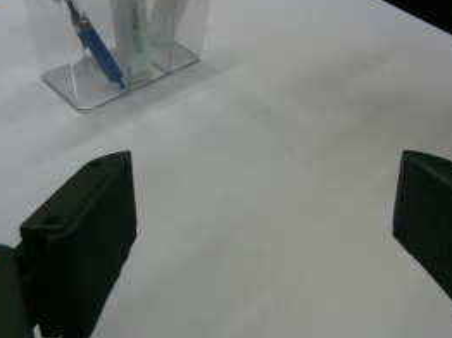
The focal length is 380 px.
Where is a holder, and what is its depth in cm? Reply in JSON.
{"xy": [118, 14], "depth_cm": 24.2}
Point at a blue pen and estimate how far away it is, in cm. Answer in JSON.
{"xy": [85, 30], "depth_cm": 23.3}
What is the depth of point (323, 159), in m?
0.286
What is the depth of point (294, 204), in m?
0.251
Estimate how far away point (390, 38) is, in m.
0.457
